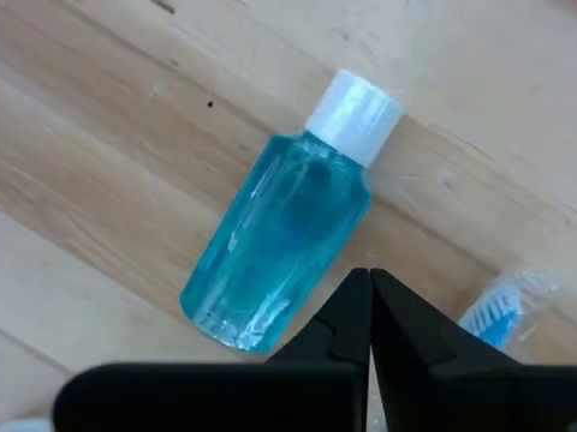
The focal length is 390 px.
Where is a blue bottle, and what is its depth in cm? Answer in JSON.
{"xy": [303, 198], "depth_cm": 11.4}
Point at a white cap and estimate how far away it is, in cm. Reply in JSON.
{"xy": [354, 118], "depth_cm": 10.9}
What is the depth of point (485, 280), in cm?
13.1
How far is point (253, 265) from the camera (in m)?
0.12
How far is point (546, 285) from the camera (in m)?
0.13
